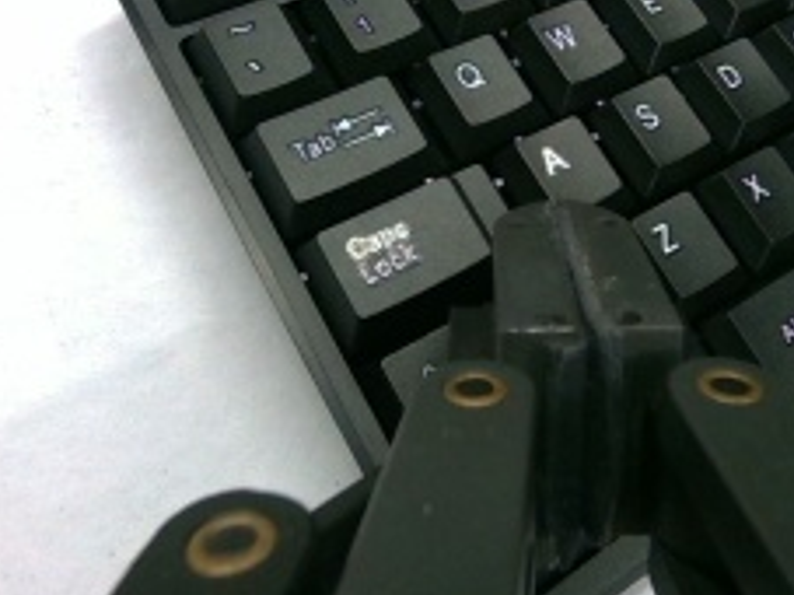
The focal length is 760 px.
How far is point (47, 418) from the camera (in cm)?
10.8
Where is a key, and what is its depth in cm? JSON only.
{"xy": [341, 152], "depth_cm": 11.1}
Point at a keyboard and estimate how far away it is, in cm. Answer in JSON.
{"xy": [501, 12], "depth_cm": 12.8}
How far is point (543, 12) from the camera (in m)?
0.128
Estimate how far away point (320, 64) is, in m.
0.120
